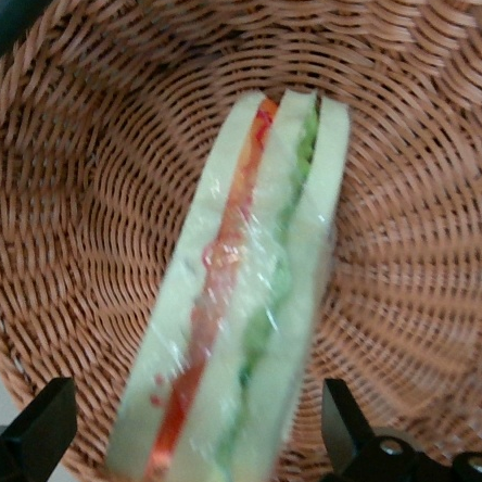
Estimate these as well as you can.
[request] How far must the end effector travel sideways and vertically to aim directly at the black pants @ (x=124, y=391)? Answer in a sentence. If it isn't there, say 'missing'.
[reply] missing
[request] how much do i slide the jaws over and up or down so they're lined up on the sandwich @ (x=242, y=300)
Answer in a sentence. If it isn't there, say 'missing'.
[reply] Pointing the fingers straight at the sandwich @ (x=242, y=300) calls for a shift of 15 millimeters right and 42 millimeters up.
